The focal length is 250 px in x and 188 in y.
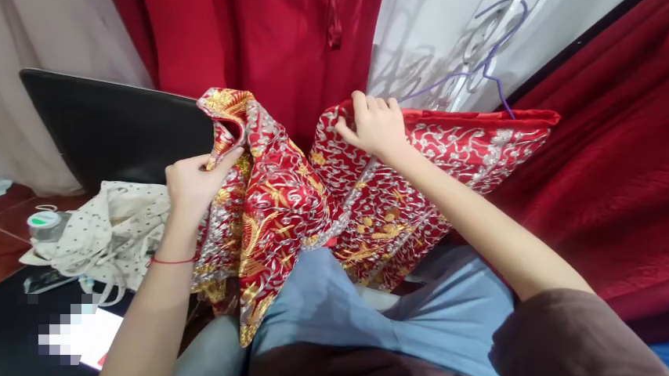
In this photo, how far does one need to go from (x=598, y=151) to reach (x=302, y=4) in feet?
1.832

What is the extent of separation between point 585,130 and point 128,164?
0.999 meters

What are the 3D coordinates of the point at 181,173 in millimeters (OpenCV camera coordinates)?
(-191, -27, 305)

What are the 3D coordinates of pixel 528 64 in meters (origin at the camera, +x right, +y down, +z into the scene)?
(0.473, -0.401, 0.539)

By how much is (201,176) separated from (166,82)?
24.1cm

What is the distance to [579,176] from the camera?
422 millimetres

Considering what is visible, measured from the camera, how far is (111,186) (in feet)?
1.533

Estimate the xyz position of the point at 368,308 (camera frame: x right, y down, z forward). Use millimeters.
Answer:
(63, 289, 538)

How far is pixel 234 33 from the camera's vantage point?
1.058 ft

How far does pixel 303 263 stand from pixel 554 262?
0.434m

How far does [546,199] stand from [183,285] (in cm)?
59.5

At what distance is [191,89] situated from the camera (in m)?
0.385

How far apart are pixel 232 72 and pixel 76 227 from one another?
456 millimetres

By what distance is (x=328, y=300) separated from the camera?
1.694 ft

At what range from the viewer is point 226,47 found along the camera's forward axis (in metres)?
0.349

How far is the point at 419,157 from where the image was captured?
32.5 centimetres

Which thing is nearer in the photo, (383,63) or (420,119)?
(420,119)

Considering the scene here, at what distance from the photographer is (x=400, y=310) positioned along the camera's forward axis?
0.597 meters

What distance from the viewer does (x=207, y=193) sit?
12.53 inches
